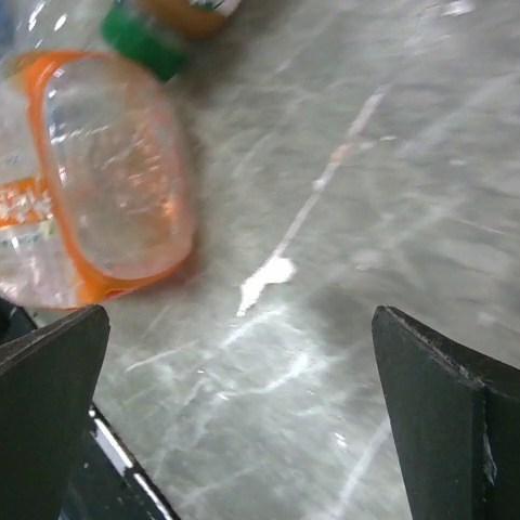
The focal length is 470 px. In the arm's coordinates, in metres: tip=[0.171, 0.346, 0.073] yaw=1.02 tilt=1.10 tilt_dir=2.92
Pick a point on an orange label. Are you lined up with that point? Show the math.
Orange label: pixel (9, 205)
Spot straight below the gripper: (320, 318)
Error right in the image ≈ -0.130 m
Error up in the image ≈ 0.053 m
Image right, in the arm's axes = (cos(yaw), sin(yaw)) = (cos(1.02), sin(1.02)) = (0.523, 0.852)
Image up, in the arm's axes = (-sin(yaw), cos(yaw)) = (-0.852, 0.523)
Move = error right * image right + error up * image up = -0.130 * (0.523, 0.852) + 0.053 * (-0.852, 0.523) = (-0.113, -0.083) m
New position = tip + move = (0.171, 0.346) + (-0.113, -0.083) = (0.058, 0.263) m
Distance to move = sqrt((-0.113)^2 + (-0.083)^2) = 0.140 m
Lined up (within 0.02 m)? 0.140 >= 0.02, so no
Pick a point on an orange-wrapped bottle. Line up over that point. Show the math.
Orange-wrapped bottle: pixel (56, 210)
Spot straight below the gripper: (320, 318)
Error right in the image ≈ -0.079 m
Error up in the image ≈ 0.042 m
Image right, in the arm's axes = (cos(yaw), sin(yaw)) = (cos(1.02), sin(1.02)) = (0.523, 0.852)
Image up, in the arm's axes = (-sin(yaw), cos(yaw)) = (-0.852, 0.523)
Move = error right * image right + error up * image up = -0.079 * (0.523, 0.852) + 0.042 * (-0.852, 0.523) = (-0.077, -0.045) m
New position = tip + move = (0.171, 0.346) + (-0.077, -0.045) = (0.094, 0.301) m
Distance to move = sqrt((-0.077)^2 + (-0.045)^2) = 0.089 m
Lined up already (within 0.02 m)? 0.089 >= 0.02, so no
